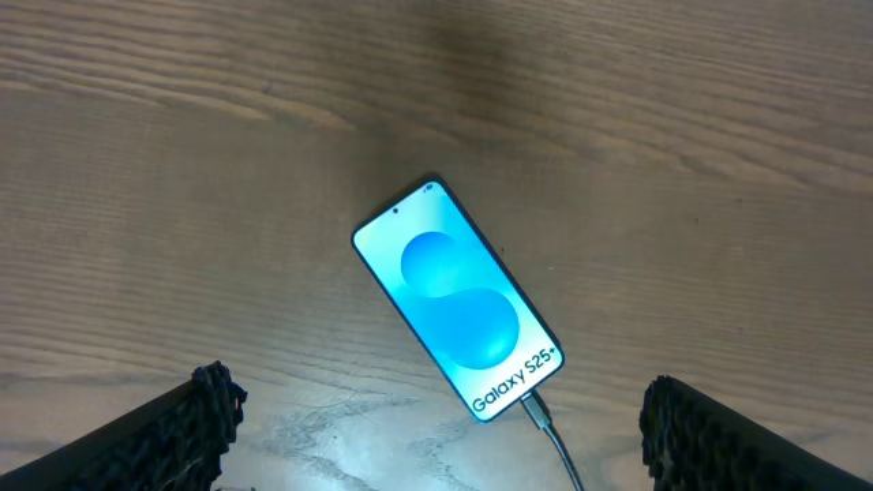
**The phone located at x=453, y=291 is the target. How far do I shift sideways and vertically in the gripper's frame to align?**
Right by 0.4 inches, then down by 3.4 inches

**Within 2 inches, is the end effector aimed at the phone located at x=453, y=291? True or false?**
False

